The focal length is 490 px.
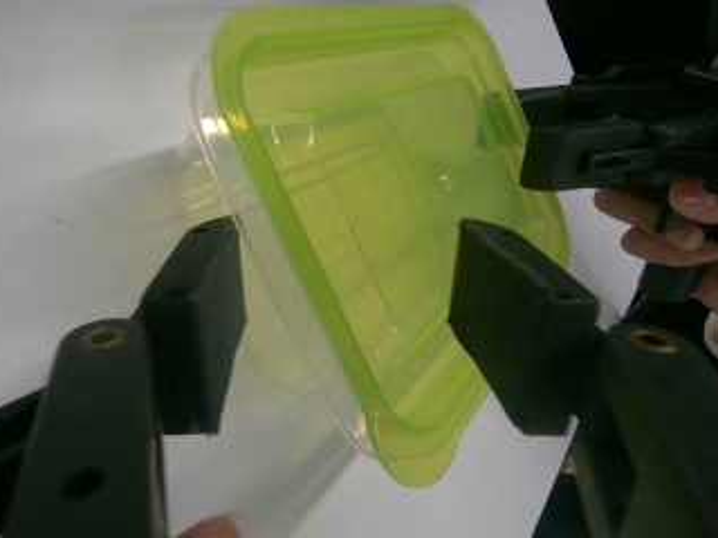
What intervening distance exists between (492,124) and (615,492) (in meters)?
0.160

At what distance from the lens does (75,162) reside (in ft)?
0.381

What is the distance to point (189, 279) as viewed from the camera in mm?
77

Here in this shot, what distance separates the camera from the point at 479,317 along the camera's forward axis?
0.104m

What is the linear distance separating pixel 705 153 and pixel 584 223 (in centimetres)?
22.0

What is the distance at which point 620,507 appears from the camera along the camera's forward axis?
0.068 metres

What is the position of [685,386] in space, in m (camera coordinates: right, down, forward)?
(0.043, 0.015, 0.067)

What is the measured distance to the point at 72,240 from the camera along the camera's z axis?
112mm

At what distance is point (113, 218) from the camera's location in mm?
120

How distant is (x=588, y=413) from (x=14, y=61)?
0.143 metres

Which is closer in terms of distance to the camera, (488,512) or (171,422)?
(171,422)

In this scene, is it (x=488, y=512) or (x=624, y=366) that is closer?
(x=624, y=366)

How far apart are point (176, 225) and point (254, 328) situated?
38mm

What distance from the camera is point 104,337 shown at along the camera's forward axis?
0.070 m

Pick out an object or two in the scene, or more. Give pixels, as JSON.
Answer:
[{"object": "lid", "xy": [369, 191]}]

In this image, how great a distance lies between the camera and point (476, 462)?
8.59 inches

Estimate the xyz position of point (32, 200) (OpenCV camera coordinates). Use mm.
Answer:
(-76, -16, 107)

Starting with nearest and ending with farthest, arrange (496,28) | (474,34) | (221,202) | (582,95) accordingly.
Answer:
(221,202) < (474,34) < (582,95) < (496,28)
